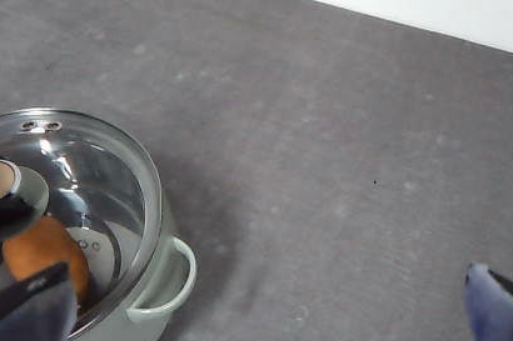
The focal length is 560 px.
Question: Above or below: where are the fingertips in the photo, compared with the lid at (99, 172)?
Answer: below

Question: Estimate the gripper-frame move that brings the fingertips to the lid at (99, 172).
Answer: 6.4in left / 5.0in down / 15.1in forward

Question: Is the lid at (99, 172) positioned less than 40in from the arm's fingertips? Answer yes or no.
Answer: yes

